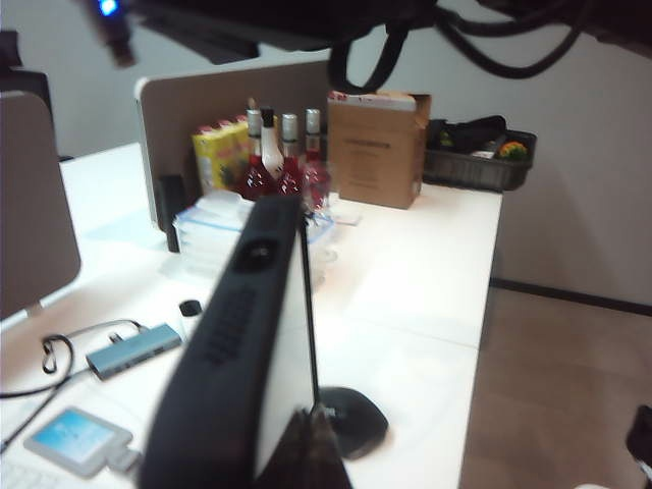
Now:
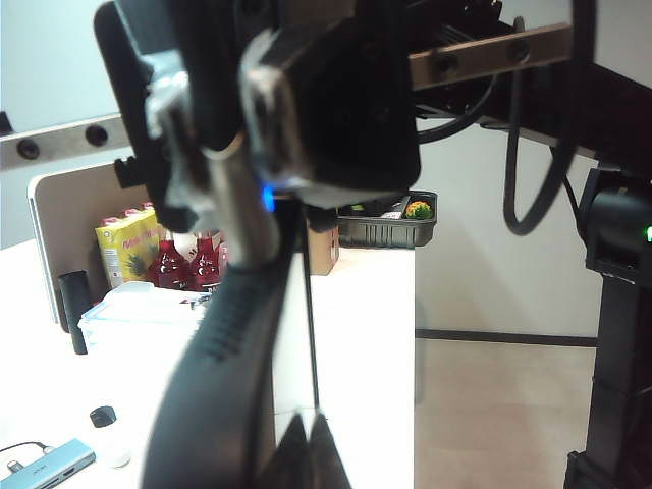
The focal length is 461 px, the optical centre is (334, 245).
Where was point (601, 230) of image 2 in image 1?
moved
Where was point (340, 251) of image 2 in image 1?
[423, 186]
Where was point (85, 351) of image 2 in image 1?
[177, 249]
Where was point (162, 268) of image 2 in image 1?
[249, 181]
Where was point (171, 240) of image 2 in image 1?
[260, 156]
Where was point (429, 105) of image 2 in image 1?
moved
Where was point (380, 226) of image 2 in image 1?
[469, 165]
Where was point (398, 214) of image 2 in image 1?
[491, 154]
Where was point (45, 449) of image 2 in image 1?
[140, 328]
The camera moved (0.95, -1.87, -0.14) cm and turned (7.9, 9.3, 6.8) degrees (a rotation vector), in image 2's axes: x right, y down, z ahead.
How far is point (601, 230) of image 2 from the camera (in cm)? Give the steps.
Match in image 1: it moved, so can't triangulate
Estimated depth: about 36.8 cm
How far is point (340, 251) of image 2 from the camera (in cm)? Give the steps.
Match in image 1: (423, 186)
Lens distortion: small
Corrected for the turn = (423, 186) rotated by (-7.9, -9.3, -6.8) degrees = (343, 245)
Shift in y = 245 - 251 = -6 px, too small to triangulate
Estimated depth: about 153.8 cm
